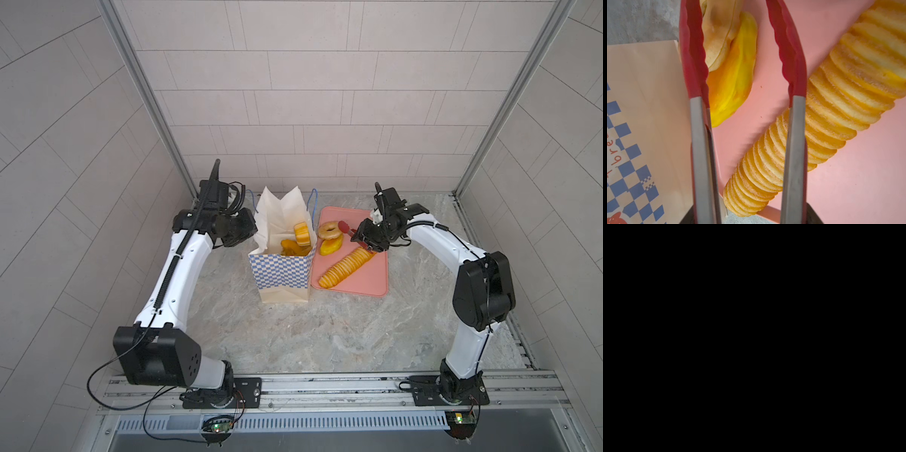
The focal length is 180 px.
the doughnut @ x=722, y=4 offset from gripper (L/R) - Left 2.5 centimetres
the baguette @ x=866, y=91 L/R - Right
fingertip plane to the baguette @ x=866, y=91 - 5.9 centimetres
